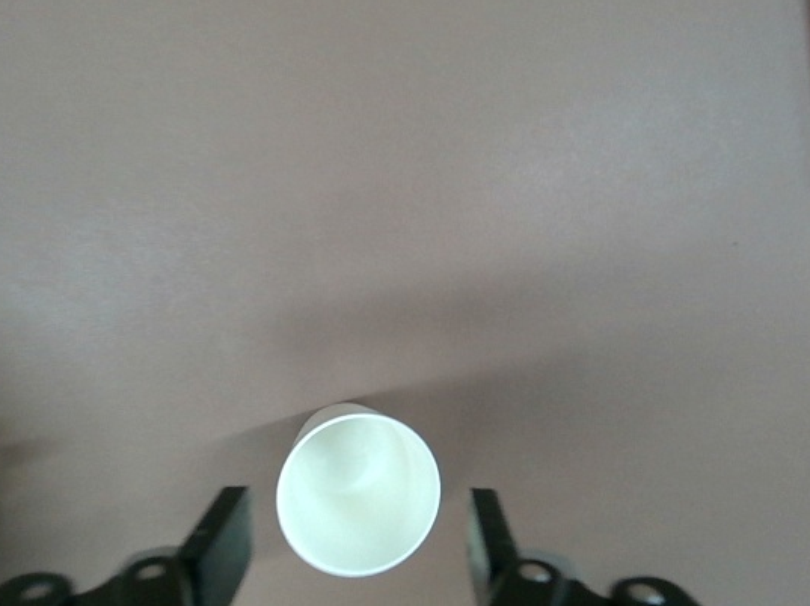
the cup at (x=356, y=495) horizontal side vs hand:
left
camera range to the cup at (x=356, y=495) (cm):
33.8
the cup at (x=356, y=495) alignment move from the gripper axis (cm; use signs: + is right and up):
(-1.2, -5.8)
